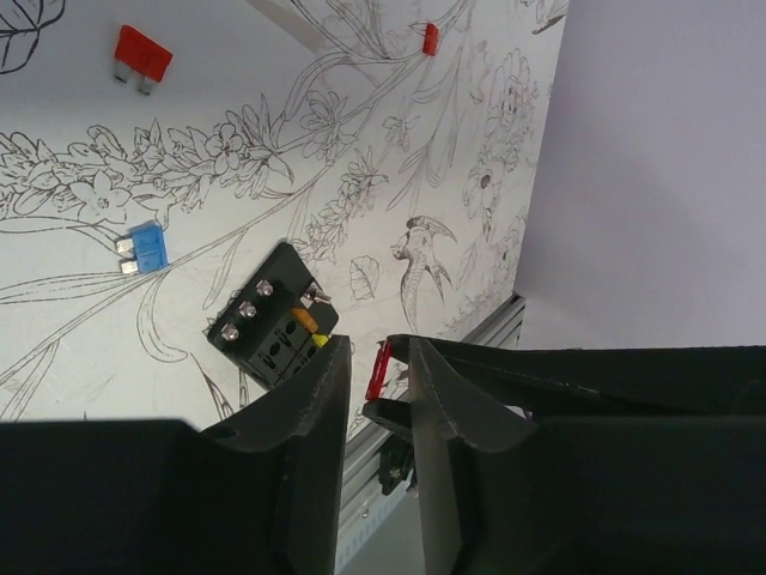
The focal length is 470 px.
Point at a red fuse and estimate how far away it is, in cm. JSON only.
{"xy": [139, 54], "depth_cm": 17.4}
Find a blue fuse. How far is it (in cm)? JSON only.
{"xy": [141, 246], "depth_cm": 19.9}
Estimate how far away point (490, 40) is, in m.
0.406
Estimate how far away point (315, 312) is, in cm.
30.1
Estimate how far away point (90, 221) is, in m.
0.180
